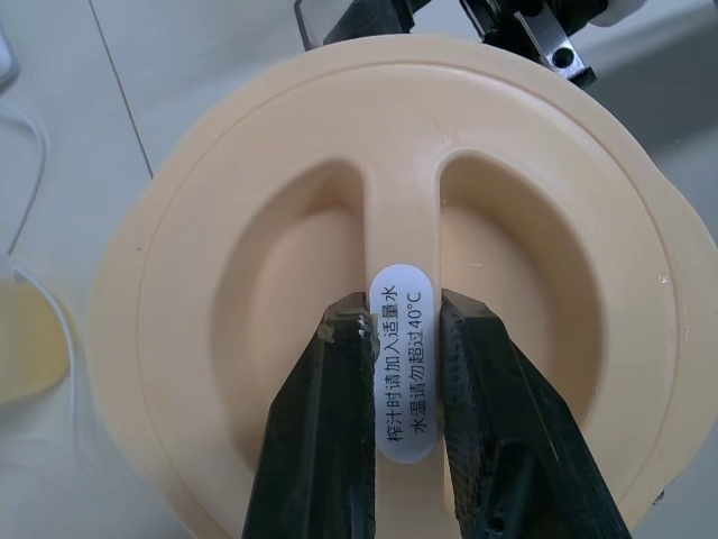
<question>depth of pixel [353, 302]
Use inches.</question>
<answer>About 3.7 inches</answer>
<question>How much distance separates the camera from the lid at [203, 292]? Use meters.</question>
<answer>About 0.100 meters</answer>
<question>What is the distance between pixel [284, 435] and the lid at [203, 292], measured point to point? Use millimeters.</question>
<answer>About 49 millimeters</answer>
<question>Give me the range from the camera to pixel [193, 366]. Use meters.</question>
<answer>About 0.099 meters</answer>
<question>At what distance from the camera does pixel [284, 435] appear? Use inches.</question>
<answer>About 2.4 inches</answer>
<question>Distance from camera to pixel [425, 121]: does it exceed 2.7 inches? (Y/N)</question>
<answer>Y</answer>
